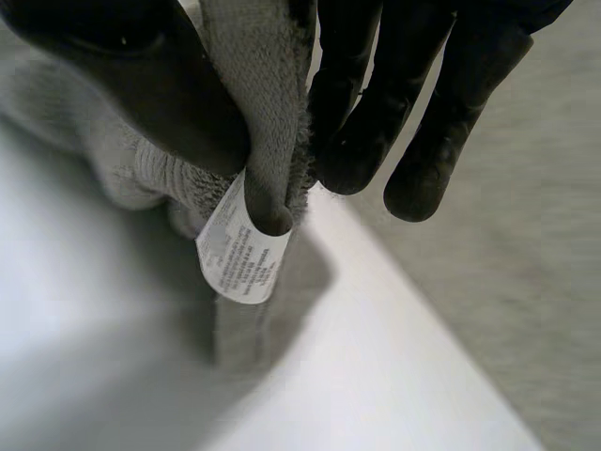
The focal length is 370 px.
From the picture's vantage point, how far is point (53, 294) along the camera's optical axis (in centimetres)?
21.5

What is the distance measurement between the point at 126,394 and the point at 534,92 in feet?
2.02

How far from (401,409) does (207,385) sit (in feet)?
0.73

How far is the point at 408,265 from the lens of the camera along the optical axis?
637 millimetres

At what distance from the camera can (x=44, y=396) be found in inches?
7.14

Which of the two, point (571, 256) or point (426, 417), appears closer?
point (426, 417)

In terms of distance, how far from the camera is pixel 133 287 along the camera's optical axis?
25.5 centimetres

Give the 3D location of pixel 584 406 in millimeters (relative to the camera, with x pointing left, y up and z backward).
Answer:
(-411, -263, -525)

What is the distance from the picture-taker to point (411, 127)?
2.015 feet

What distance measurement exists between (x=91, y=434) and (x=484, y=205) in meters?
0.57

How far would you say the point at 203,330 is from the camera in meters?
0.27

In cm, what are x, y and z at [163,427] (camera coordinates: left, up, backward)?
(7.5, -11.6, -20.7)

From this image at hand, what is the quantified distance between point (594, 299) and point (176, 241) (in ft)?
1.84

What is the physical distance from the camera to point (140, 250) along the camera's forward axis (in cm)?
27.9

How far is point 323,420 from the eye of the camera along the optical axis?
0.947 ft

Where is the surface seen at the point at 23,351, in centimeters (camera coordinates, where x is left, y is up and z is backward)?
(14.0, -6.6, -18.8)

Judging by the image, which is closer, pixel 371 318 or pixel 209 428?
pixel 209 428

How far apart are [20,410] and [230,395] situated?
11.9 centimetres

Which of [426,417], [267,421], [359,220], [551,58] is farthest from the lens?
[359,220]

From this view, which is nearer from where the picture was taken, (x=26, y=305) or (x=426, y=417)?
(x=26, y=305)

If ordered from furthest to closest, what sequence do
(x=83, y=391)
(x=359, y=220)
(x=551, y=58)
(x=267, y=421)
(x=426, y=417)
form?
(x=359, y=220), (x=551, y=58), (x=426, y=417), (x=267, y=421), (x=83, y=391)

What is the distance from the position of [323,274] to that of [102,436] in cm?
30.8

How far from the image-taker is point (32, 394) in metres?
0.18
